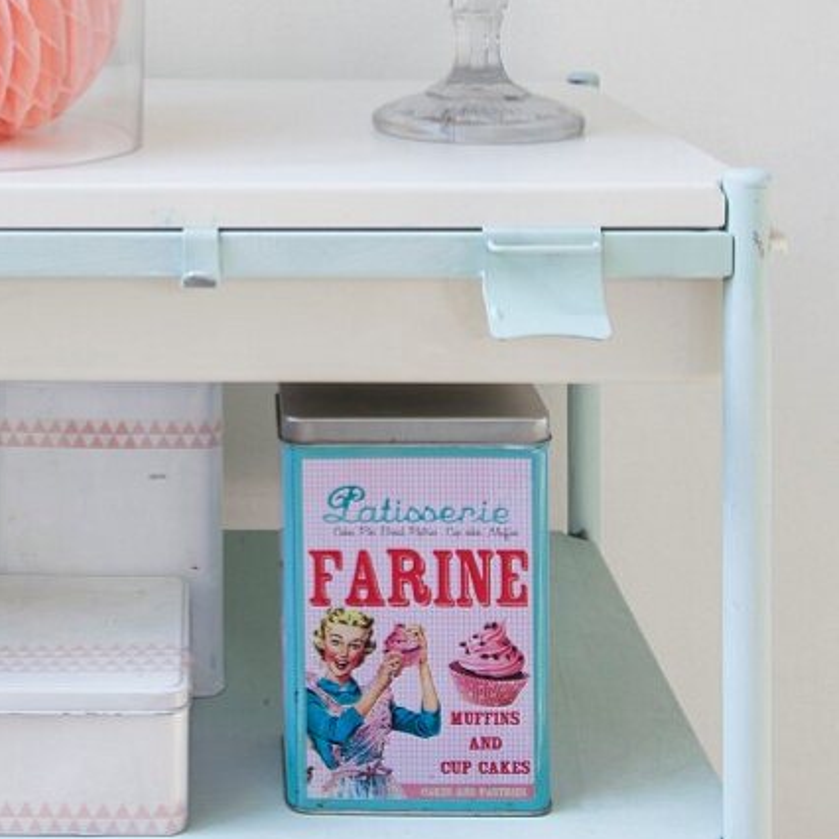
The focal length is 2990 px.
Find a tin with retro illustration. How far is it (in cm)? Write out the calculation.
Pixel: (416, 597)
Endpoints: (408, 385), (422, 810)
Span in pixels = √((422 − 408)² + (810 − 385)²) = 425 px
Real span ≈ 20.0 cm
Distance = focal length × real span / span in pixels = 2990 × 20.0 / 425 = 140.7 cm
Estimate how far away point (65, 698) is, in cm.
136.9
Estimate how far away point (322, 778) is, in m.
1.409
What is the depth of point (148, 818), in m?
1.373
